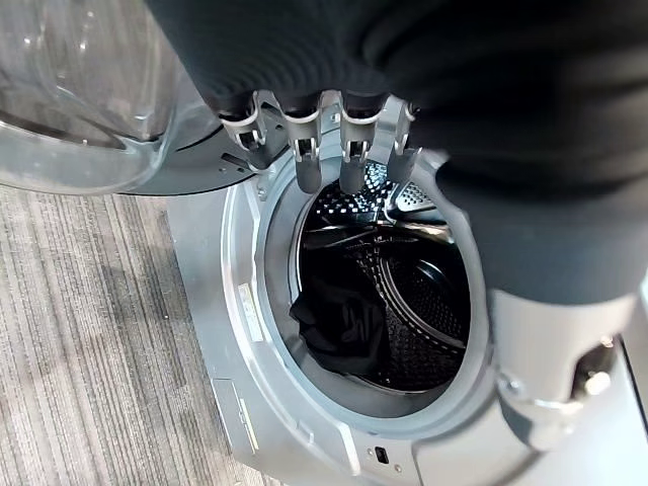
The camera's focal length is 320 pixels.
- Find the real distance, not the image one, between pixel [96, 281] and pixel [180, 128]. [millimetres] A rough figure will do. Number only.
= 377
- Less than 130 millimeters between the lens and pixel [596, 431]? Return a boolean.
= False
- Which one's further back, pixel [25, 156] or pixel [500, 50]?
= pixel [25, 156]
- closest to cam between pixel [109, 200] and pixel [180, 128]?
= pixel [180, 128]
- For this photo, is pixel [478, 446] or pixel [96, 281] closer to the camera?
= pixel [478, 446]
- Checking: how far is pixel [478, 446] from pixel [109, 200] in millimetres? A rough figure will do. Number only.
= 634
